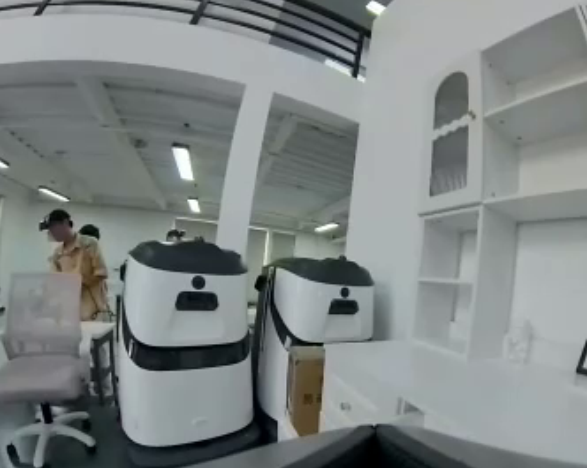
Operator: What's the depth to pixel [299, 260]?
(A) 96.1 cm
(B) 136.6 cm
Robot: (B)
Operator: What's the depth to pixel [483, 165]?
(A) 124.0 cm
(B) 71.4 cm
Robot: (B)
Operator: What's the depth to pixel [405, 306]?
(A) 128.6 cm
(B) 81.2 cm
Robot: (A)
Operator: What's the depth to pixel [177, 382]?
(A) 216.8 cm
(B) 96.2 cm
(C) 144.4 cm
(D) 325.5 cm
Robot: (B)
